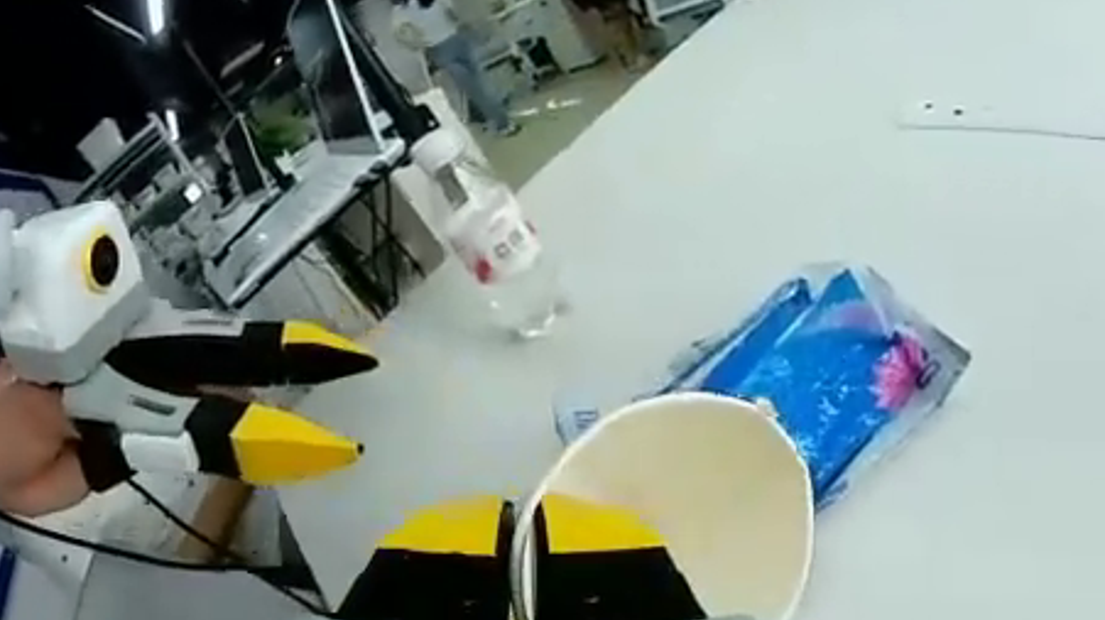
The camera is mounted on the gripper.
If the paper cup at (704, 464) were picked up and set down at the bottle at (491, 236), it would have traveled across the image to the left.
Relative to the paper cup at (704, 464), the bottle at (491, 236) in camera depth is farther.
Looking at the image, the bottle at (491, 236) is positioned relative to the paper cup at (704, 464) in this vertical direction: up.
